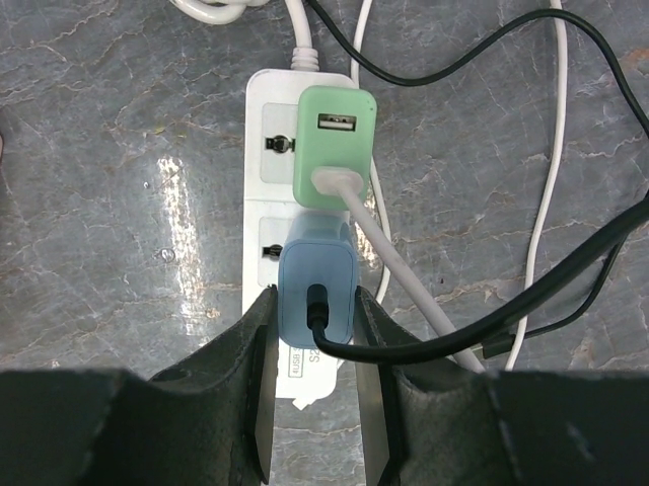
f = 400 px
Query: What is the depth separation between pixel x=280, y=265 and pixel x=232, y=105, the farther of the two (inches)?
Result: 2.4
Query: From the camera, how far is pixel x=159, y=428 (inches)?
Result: 1.6
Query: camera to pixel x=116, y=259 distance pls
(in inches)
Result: 8.4
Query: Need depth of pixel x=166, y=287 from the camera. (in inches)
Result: 8.6
